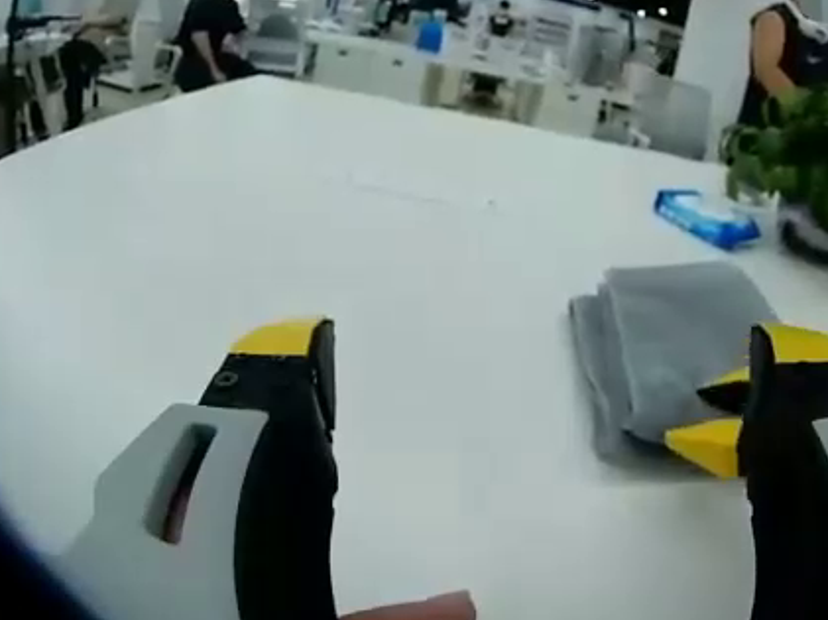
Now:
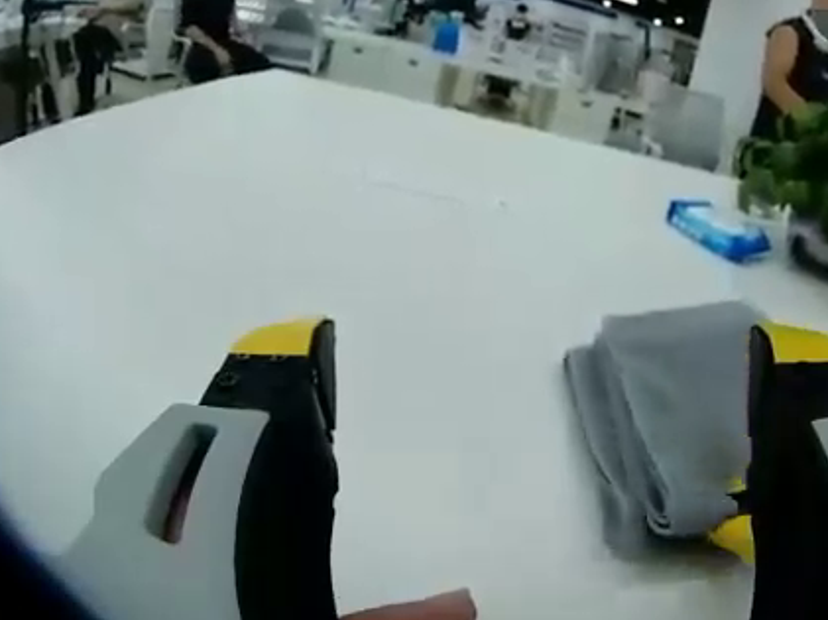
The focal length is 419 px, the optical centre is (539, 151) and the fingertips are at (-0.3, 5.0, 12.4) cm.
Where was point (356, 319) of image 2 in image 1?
[350, 320]
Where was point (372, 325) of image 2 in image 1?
[366, 327]
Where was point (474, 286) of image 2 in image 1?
[463, 283]
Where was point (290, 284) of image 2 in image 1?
[279, 286]
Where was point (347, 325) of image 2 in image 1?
[341, 325]
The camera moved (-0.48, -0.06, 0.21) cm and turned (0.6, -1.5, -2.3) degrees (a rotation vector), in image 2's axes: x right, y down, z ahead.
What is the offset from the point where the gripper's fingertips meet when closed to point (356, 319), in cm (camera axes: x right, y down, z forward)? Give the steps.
Same point in image 1: (350, 320)
Lens distortion: too large to triangulate
Depth by eye: about 26.4 cm
Right of the camera: about -13.2 cm
Down from the camera: about 12.1 cm
From the fingertips = (right, down, depth) - fingertips = (-13.2, 12.1, 26.4) - (-0.3, 5.0, 12.4) = (-12.9, 7.1, 14.0) cm
Between the fingers? no
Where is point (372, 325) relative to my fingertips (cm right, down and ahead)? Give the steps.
Same point in image 1: (366, 327)
Lens distortion: too large to triangulate
Depth by eye: about 26.6 cm
Right of the camera: about -12.0 cm
Down from the camera: about 12.6 cm
From the fingertips = (right, down, depth) - fingertips = (-12.0, 12.6, 26.6) - (-0.3, 5.0, 12.4) = (-11.7, 7.6, 14.2) cm
Between the fingers? no
